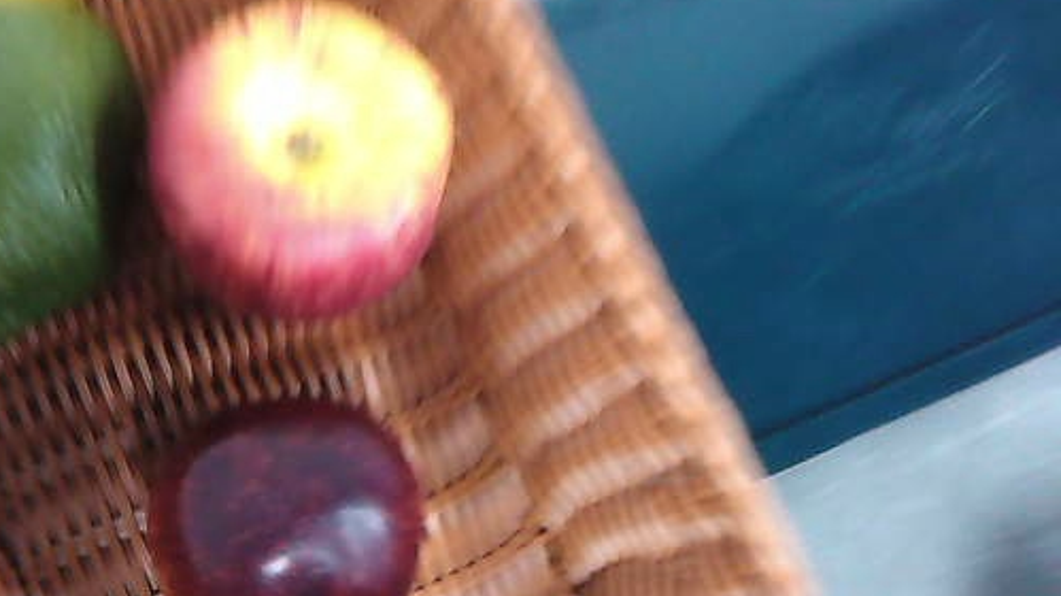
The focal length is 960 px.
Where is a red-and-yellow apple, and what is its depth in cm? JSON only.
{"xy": [302, 122], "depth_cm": 20.8}
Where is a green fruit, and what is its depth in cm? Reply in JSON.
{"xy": [5, 160], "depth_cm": 20.8}
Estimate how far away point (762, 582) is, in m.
0.21
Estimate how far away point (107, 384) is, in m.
0.25
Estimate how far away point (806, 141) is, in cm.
31.0
